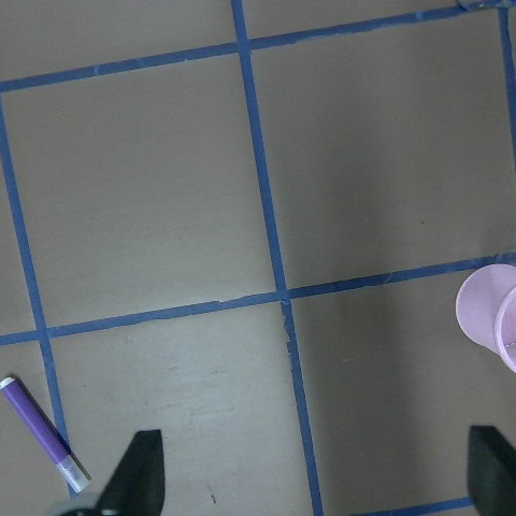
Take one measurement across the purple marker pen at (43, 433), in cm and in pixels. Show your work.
Physical size ≈ 13.3 cm
Endpoints: (4, 379), (83, 488)
Size in pixels = √((83 - 4)² + (488 - 379)²) = 135 px
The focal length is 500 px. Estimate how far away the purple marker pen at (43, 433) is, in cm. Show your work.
Distance = focal length × physical size / size in pixels = 500 × 13.3 / 135 = 49.3 cm
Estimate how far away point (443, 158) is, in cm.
47.5
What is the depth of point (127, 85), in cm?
47.0
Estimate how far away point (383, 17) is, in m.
0.464
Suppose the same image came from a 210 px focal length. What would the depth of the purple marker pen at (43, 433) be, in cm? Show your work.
Distance = focal length × physical size / size in pixels = 210 × 13.3 / 135 = 20.7 cm
